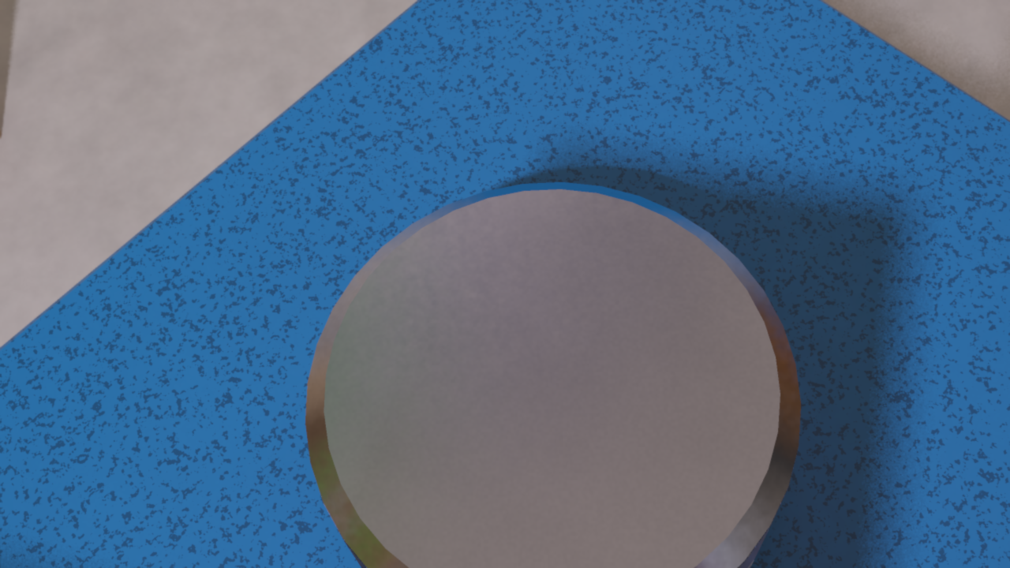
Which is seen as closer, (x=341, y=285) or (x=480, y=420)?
(x=480, y=420)

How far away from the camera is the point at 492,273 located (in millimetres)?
218

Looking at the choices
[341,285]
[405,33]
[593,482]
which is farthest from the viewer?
[405,33]

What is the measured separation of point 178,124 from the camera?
1345 mm

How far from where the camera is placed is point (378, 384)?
0.689ft

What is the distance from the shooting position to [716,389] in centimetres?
20.6

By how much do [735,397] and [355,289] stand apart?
0.227ft

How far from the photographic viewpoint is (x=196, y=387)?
25.0cm

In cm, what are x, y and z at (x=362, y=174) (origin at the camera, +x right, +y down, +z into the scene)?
(-3.1, -2.4, 27.1)

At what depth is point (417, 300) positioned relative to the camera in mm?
217

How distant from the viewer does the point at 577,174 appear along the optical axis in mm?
268

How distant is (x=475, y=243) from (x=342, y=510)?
0.174ft

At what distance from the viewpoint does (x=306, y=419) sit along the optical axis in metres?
0.21

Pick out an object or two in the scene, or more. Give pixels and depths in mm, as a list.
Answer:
- can (553,391): 207 mm

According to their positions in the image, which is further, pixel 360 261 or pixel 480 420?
pixel 360 261

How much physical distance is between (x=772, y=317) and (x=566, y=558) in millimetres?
56

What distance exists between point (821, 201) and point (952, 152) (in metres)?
0.03

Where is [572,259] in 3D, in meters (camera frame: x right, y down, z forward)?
(0.012, -0.004, 0.219)
